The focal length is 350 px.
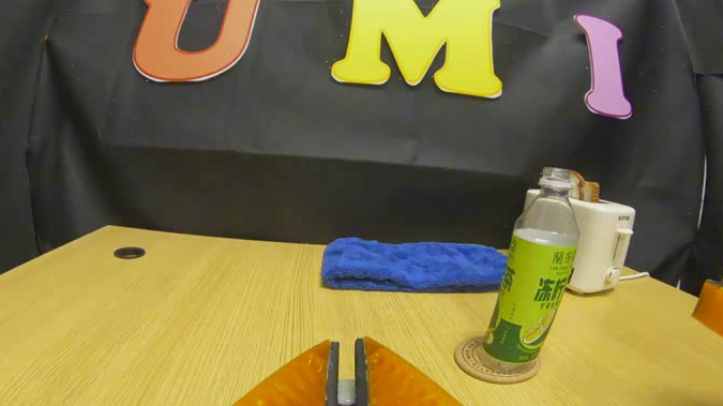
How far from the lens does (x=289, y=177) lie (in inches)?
23.16

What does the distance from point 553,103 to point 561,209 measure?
50.8cm

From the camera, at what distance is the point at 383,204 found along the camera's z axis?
2.008 feet

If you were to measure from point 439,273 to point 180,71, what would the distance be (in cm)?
62.3

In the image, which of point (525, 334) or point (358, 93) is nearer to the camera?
point (525, 334)

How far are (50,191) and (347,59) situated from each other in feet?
2.366

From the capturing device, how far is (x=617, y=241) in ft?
1.361

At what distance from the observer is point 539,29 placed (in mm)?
603

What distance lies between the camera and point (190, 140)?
564mm

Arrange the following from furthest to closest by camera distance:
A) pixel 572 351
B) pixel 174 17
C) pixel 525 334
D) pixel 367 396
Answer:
pixel 174 17 → pixel 572 351 → pixel 525 334 → pixel 367 396

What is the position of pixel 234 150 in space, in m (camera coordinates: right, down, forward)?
(-0.226, -0.107, 0.574)

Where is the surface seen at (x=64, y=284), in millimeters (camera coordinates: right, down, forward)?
(-369, 117, 297)

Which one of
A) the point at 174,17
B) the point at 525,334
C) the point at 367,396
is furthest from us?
the point at 174,17

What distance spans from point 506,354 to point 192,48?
0.749 meters

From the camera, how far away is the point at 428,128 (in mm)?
606

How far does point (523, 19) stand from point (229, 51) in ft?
2.073

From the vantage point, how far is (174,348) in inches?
9.69

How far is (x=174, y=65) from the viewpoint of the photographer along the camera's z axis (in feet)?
1.829

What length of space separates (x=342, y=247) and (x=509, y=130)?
0.411 metres

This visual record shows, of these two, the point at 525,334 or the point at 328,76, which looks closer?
the point at 525,334

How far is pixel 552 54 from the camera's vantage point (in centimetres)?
60.5

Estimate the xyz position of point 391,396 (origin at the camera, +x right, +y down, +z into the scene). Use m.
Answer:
(0.011, 0.075, 0.100)

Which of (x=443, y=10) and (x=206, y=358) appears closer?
(x=206, y=358)
